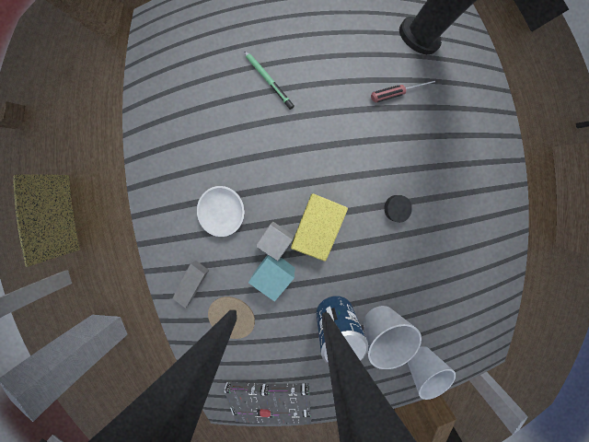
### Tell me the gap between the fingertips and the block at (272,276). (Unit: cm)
21.2

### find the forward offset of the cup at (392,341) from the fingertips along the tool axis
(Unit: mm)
216

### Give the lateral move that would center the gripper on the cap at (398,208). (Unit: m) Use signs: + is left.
-0.176

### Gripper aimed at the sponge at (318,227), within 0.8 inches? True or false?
false

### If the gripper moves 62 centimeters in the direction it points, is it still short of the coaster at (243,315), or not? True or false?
false

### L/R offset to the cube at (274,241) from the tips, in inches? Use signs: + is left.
0.9

